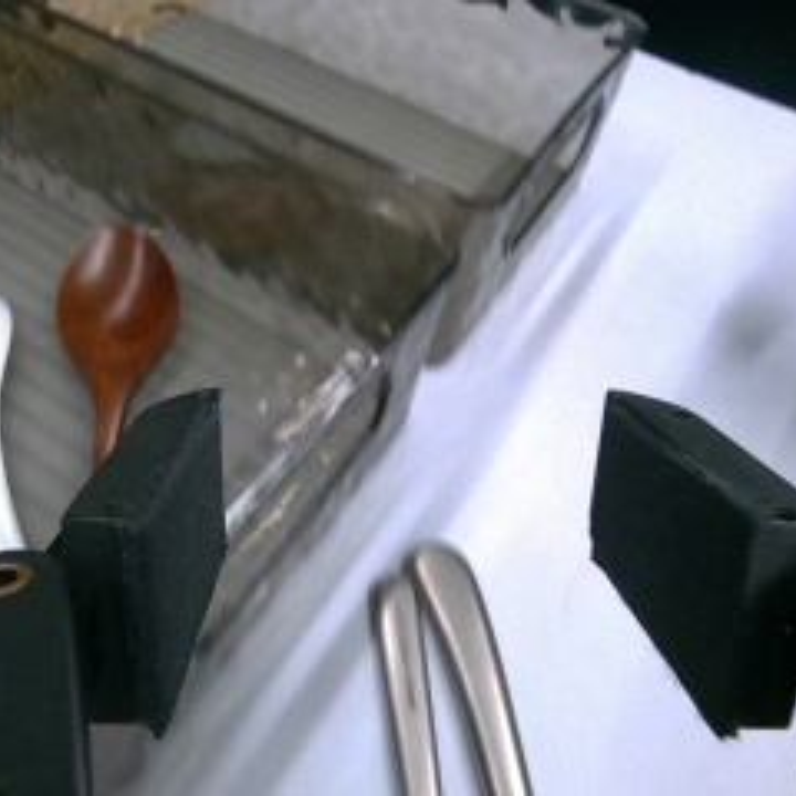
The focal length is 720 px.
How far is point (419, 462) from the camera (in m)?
0.244
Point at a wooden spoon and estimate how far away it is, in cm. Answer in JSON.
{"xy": [117, 303], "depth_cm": 23.9}
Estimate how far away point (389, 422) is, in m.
0.224
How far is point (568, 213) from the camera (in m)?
0.329
